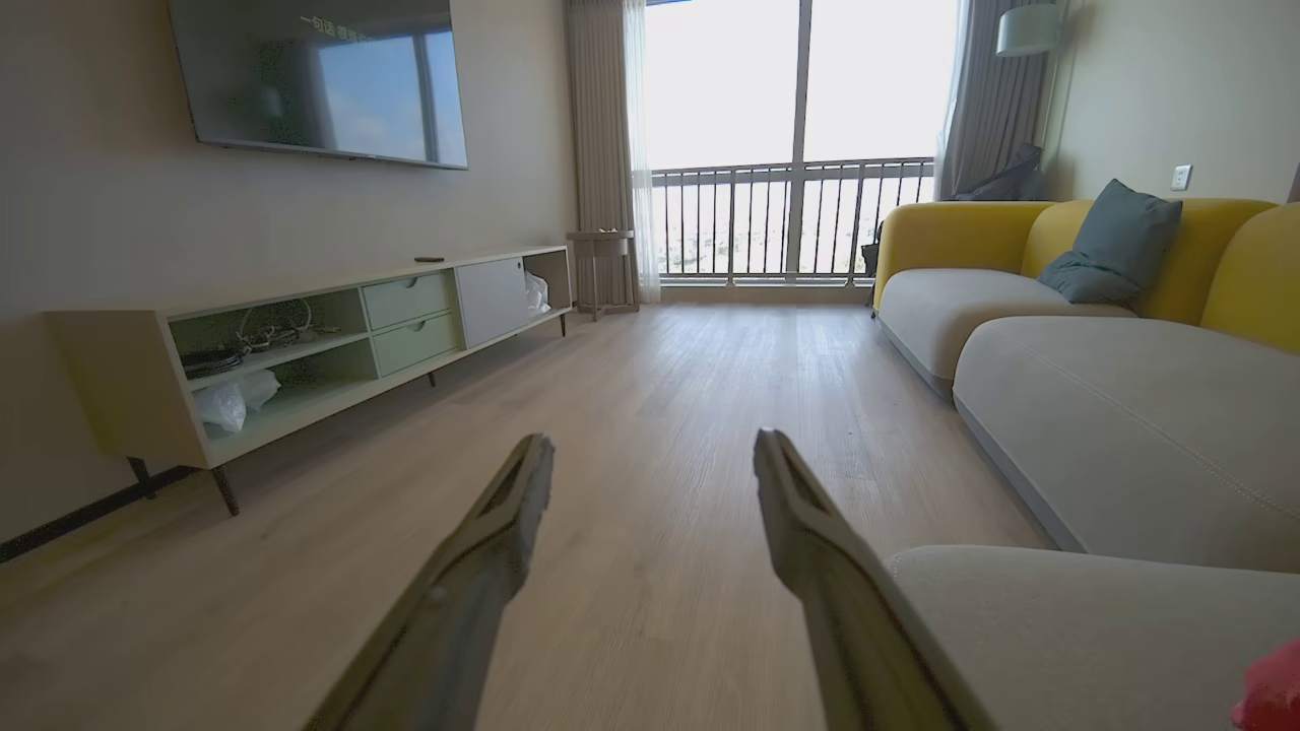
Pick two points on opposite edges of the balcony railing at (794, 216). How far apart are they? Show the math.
Actual size ≈ 71.4 cm
Endpoints: (792, 164), (797, 280)
Apparent size = √((797 − 792)² + (280 − 164)²) = 116 px
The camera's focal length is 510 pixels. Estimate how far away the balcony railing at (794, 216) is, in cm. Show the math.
Distance from the camera = focal length × actual size / apparent size = 510 × 71.4 / 116 = 313.9 cm
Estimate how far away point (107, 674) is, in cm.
72.4
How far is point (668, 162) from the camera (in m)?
3.264
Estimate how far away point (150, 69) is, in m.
1.152
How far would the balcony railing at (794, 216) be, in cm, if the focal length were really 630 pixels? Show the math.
Distance from the camera = focal length × actual size / apparent size = 630 × 71.4 / 116 = 387.8 cm
